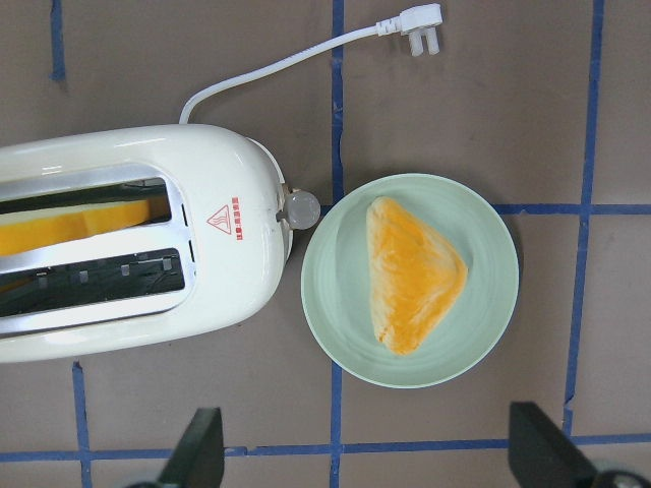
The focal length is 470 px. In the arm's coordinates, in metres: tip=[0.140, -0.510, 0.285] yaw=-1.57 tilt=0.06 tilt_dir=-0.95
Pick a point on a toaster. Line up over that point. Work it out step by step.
Toaster: at (145, 234)
Spot straight below the gripper: (327, 284)
Error right in the image ≈ -0.112 m
Error up in the image ≈ 0.057 m
Image right, in the arm's axes = (cos(yaw), sin(yaw)) = (cos(-1.57), sin(-1.57)) = (0.001, -1.000)
Image up, in the arm's axes = (-sin(yaw), cos(yaw)) = (1.000, 0.001)
Move = error right · image right + error up · image up = -0.112 · (0.001, -1.000) + 0.057 · (1.000, 0.001) = (0.057, 0.112) m
Goal = tip + move = (0.140, -0.510) + (0.057, 0.112) = (0.197, -0.398) m
Length of the move = √(0.057² + 0.112²) = 0.126 m
Lined up before the move (within 0.02 m)? 0.126 ≥ 0.02, so no
